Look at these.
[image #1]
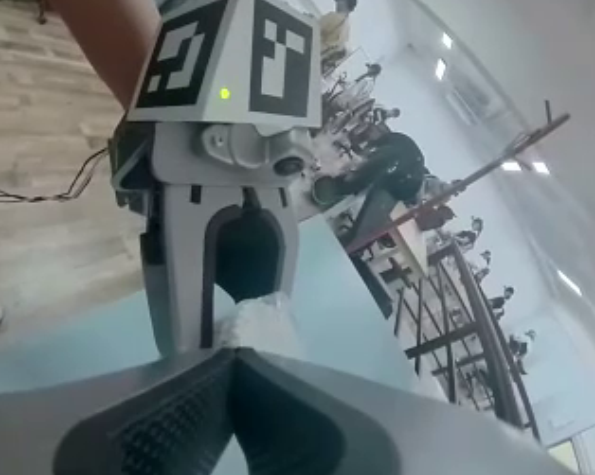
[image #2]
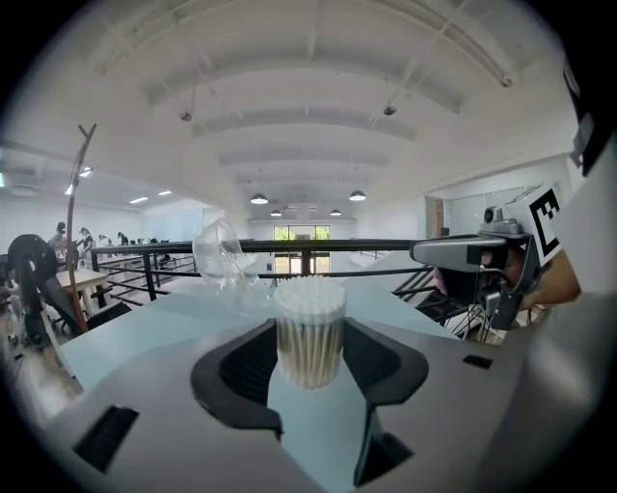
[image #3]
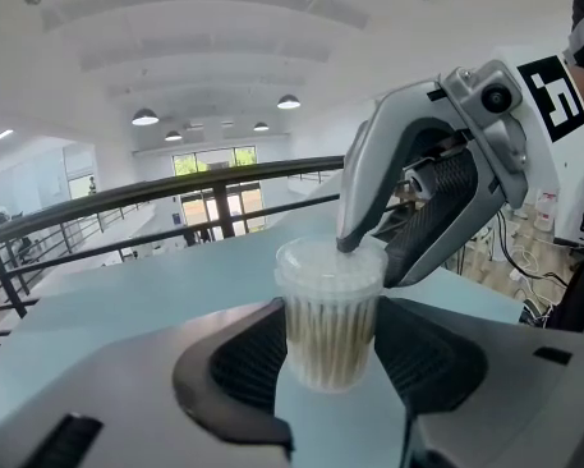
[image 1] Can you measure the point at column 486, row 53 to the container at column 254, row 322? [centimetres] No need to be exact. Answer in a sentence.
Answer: Measured in 3D, the distance from the point at column 486, row 53 to the container at column 254, row 322 is 337cm.
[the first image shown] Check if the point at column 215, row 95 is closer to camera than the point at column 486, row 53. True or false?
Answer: true
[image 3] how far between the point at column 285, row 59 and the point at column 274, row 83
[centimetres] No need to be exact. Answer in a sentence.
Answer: The 3D distance between the point at column 285, row 59 and the point at column 274, row 83 comes to 99cm.
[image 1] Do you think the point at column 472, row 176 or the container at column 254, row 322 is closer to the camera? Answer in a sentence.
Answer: Comparing the point at column 472, row 176 with the container at column 254, row 322, the nearer to the camera is the container at column 254, row 322.
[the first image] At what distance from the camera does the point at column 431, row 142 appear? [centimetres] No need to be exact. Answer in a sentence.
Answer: Measured from the camera, the point at column 431, row 142 is 518cm away.
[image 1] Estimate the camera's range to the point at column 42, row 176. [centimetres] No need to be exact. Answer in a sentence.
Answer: The point at column 42, row 176 sits 101cm from the camera.
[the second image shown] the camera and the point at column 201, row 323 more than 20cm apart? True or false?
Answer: true
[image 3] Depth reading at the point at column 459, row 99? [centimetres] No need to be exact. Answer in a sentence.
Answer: The depth of the point at column 459, row 99 is 7cm.
